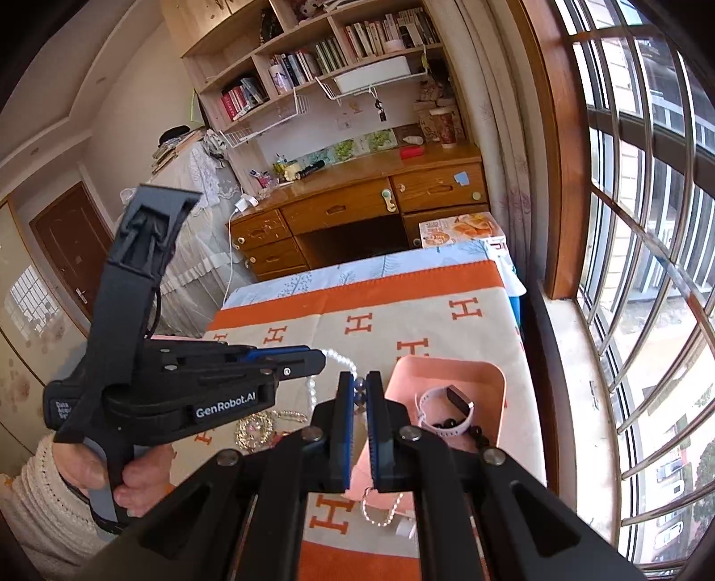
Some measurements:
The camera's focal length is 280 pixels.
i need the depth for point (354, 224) Roughly 1243 mm.
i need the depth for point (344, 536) Roughly 215 mm.
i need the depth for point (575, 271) Roughly 644 mm.
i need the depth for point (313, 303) Roughly 543 mm.
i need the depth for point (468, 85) Roughly 572 mm.
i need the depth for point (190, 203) Roughly 92 mm.
